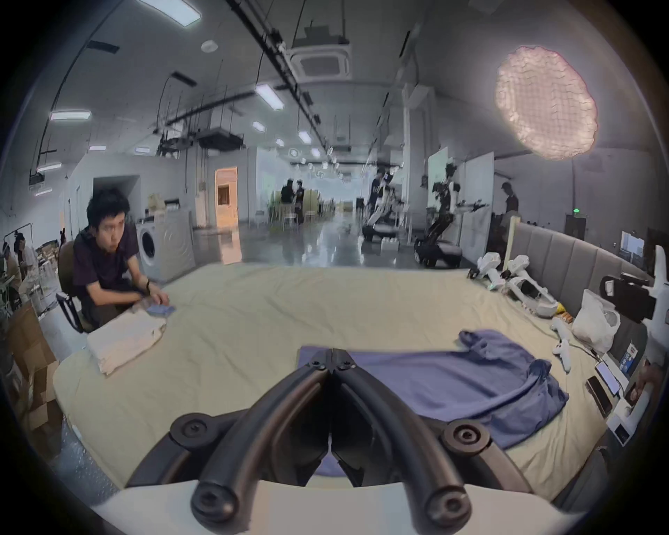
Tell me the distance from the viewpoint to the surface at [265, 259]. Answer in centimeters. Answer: ~296.8 cm.
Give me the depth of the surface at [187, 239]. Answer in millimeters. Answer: ~2086 mm.
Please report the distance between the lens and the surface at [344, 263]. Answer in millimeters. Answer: ~2834 mm.
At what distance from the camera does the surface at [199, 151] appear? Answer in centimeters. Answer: ~522.2 cm.
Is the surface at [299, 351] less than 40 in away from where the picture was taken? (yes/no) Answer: Yes.
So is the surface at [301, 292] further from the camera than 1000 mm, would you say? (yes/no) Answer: No.
